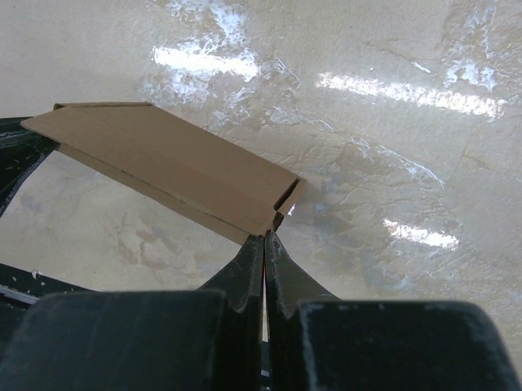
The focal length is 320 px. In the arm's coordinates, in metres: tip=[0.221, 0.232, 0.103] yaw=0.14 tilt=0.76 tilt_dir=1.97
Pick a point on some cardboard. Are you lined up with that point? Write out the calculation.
Cardboard: at (216, 183)
Spot straight below the gripper: (295, 206)
Offset right in the image ≈ -0.031 m
Offset up in the image ≈ 0.024 m
Image right, in the arm's axes = (cos(yaw), sin(yaw)) = (cos(0.14), sin(0.14)) = (0.990, 0.140)
Image up, in the arm's axes = (-sin(yaw), cos(yaw)) = (-0.140, 0.990)
Move = offset right * image right + offset up * image up = -0.031 * (0.990, 0.140) + 0.024 * (-0.140, 0.990) = (-0.034, 0.019) m
New position = tip + move = (0.221, 0.232) + (-0.034, 0.019) = (0.187, 0.251) m
Distance to move = sqrt((-0.034)^2 + 0.019^2) = 0.039 m
Lined up (within 0.02 m)? 0.039 >= 0.02, so no
